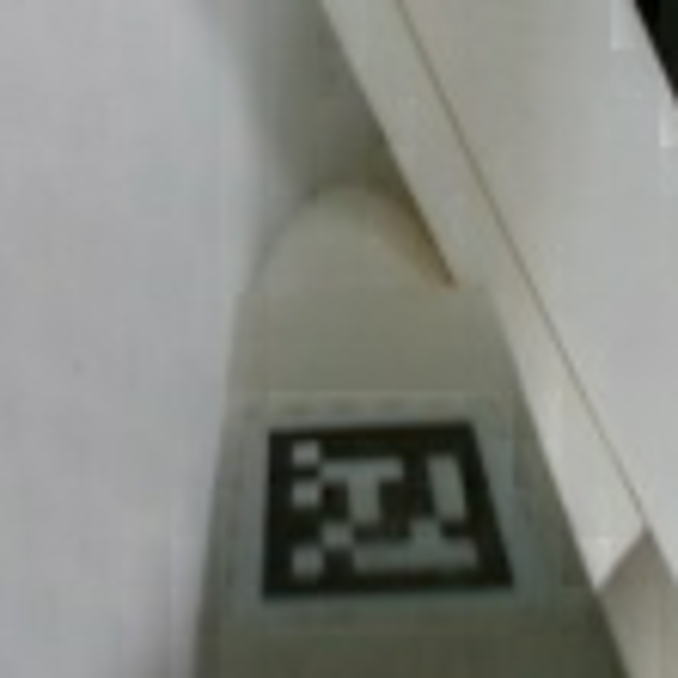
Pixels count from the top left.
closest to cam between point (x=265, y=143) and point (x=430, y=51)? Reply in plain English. Comparing point (x=265, y=143) with point (x=430, y=51), the nearer to the camera is point (x=430, y=51).
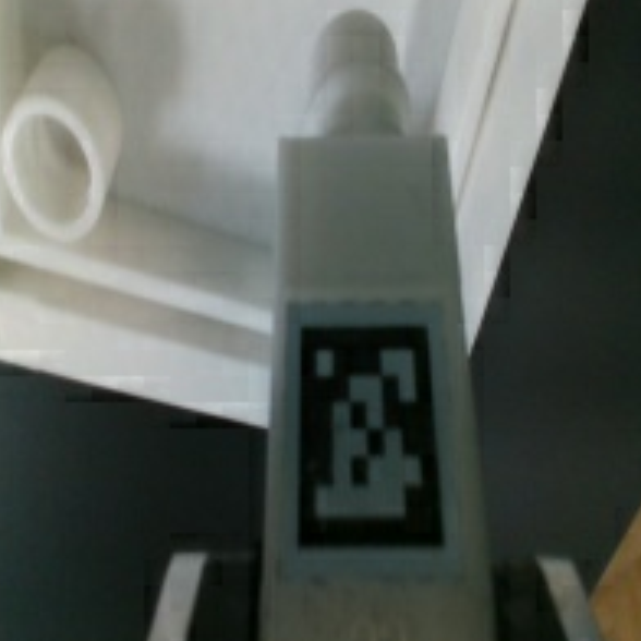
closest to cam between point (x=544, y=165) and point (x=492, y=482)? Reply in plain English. Comparing point (x=544, y=165) with point (x=492, y=482), the nearer to the camera is point (x=544, y=165).
